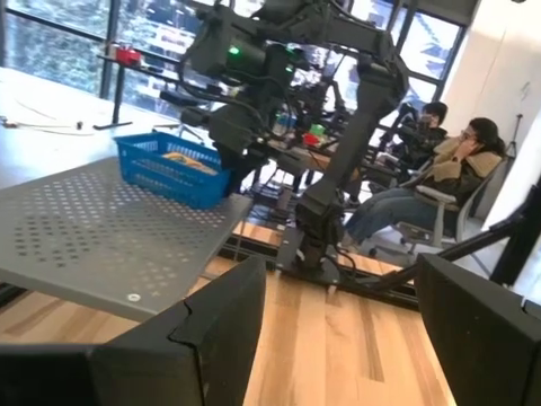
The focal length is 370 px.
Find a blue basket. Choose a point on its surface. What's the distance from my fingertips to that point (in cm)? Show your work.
Where the fingertips would meet: at (346, 270), depth: about 11.0 cm
Blue basket: at (173, 179), depth: about 48.3 cm
Forward = object depth - fingertip depth = 48.3 - 11.0 = 37.3 cm
Right of the fingertips: about -19.5 cm
Down from the fingertips: about -5.4 cm
Total distance = sqrt(forward^2 + right^2 + down^2) = sqrt(37.3^2 + (-19.5)^2 + (-5.4)^2) = 42.4 cm
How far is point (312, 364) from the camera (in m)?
0.497
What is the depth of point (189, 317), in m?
0.067
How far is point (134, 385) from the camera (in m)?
0.041
